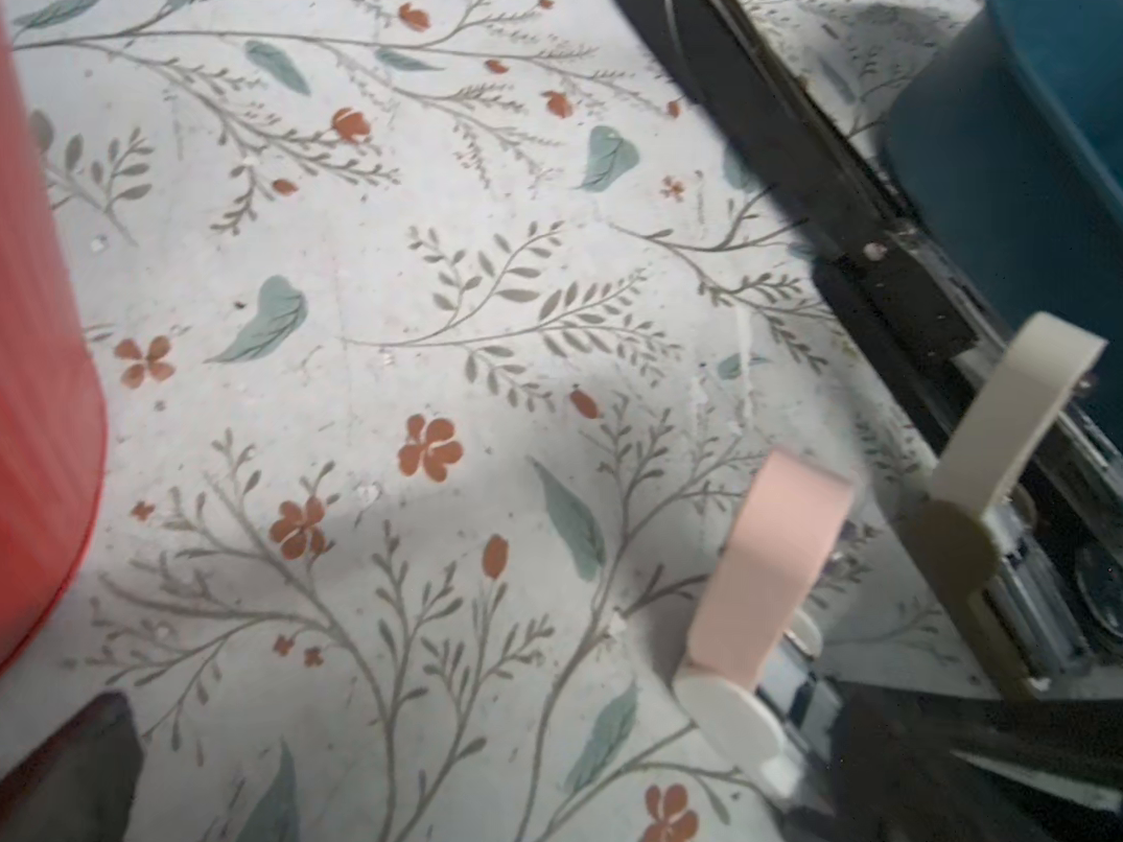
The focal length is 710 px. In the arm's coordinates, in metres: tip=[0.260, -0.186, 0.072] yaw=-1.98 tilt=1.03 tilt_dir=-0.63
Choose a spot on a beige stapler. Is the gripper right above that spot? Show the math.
Beige stapler: pixel (884, 249)
Where the gripper would land: (371, 745)
Gap right in the picture ~ 0.161 m
Gap up in the picture ~ 0.136 m
Picture right, in the arm's axes = (cos(yaw), sin(yaw)) = (cos(-1.98), sin(-1.98)) = (-0.398, -0.917)
Picture up, in the arm's axes = (-sin(yaw), cos(yaw)) = (0.917, -0.398)
Move = gap right * picture right + gap up * picture up = 0.161 * (-0.398, -0.917) + 0.136 * (0.917, -0.398) = (0.061, -0.202) m
New position = tip + move = (0.260, -0.186) + (0.061, -0.202) = (0.321, -0.388) m
Distance to move = sqrt(0.061**2 + (-0.202)**2) = 0.211 m
Lined up (within 0.02 m)? 0.211 >= 0.02, so no
